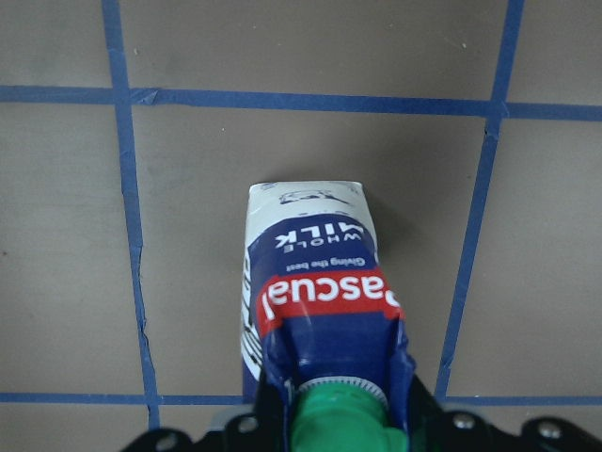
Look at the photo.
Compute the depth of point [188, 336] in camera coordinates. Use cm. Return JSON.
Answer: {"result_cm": 33.6}
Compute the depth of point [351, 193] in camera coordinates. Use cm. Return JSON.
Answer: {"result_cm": 25.5}
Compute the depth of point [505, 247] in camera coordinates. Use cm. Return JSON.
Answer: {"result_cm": 31.6}
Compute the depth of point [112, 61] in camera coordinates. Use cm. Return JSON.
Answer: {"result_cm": 26.3}
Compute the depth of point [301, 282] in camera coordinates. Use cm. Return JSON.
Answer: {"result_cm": 14.6}
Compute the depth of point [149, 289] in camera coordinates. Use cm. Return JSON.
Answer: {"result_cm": 32.0}
